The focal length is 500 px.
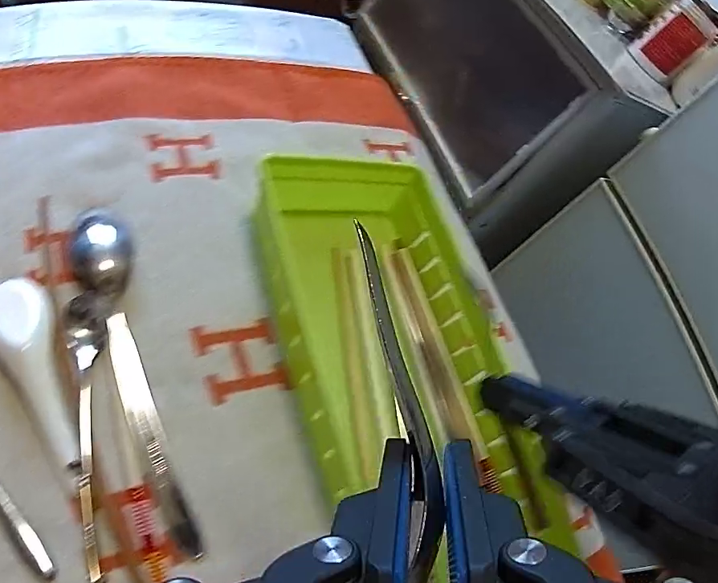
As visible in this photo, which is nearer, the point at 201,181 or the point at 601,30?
the point at 201,181

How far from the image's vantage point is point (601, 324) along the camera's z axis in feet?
2.084

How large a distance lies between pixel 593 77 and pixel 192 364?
1.998ft

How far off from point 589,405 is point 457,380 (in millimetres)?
101

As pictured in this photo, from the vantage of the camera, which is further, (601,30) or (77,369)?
(601,30)

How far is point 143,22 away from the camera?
0.369 metres

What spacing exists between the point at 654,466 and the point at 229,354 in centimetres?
20.9

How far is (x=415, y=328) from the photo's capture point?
31.4 cm

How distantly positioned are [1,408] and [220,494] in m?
0.120

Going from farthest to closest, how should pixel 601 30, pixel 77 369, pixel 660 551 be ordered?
pixel 601 30 → pixel 77 369 → pixel 660 551

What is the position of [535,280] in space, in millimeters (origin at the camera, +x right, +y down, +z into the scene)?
(271, -19, 732)

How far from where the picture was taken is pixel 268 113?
1.195ft

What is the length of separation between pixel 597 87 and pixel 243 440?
24.10 inches

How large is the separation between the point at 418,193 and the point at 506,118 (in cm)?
46.4

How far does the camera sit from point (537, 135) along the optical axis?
66.5 centimetres

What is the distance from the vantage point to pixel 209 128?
1.090ft

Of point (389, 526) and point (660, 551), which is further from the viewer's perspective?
point (660, 551)

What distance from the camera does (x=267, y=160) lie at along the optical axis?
0.277 metres

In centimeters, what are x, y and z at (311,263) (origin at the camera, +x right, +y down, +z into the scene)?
(-3.0, -1.7, 30.9)

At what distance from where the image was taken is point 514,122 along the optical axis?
2.302ft

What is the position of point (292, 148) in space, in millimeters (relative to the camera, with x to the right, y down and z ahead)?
(-50, -106, 355)

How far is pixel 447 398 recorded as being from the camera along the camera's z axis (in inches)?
11.65

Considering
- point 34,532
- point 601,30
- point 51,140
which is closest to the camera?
point 34,532
